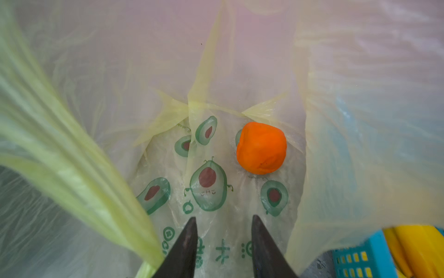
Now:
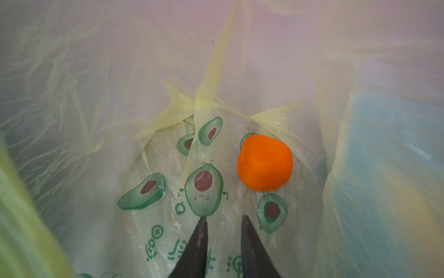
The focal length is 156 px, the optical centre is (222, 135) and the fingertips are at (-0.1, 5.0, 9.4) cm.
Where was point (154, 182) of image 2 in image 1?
[158, 187]
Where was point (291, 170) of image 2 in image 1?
[285, 152]
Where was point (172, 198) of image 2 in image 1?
[178, 199]
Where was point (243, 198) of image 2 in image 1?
[246, 189]
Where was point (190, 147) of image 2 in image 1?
[189, 148]
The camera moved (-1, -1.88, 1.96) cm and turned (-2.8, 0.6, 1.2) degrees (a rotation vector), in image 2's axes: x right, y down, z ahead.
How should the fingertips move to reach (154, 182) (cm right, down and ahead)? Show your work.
In image 1: (158, 187)
Lens distortion: small
Without the rotation = (158, 187) rotated by (2.8, -0.6, -1.2) degrees = (158, 180)
Shift in x = 158 - 154 = 4 px, too small to triangulate
Estimated depth ≈ 22.9 cm
Right of the camera ≈ -10.1 cm
Down from the camera ≈ 6.6 cm
From the fingertips = (right, down, depth) - fingertips = (-10.1, 6.6, 22.9) - (-0.1, 5.0, 9.4) = (-10.0, 1.6, 13.5) cm
Would the fingertips close on that exact spot? no
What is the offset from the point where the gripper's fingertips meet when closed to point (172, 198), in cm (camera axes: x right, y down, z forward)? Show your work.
In image 1: (178, 199)
Lens distortion: small
Without the rotation = (178, 199) rotated by (2.8, -0.6, -1.2) degrees = (178, 191)
Shift in y = 191 - 198 = -7 px, too small to triangulate
Estimated depth ≈ 21.9 cm
Right of the camera ≈ -7.1 cm
Down from the camera ≈ 8.3 cm
From the fingertips = (right, down, depth) - fingertips = (-7.1, 8.3, 21.9) - (-0.1, 5.0, 9.4) = (-7.0, 3.3, 12.5) cm
Would the fingertips close on that exact spot? no
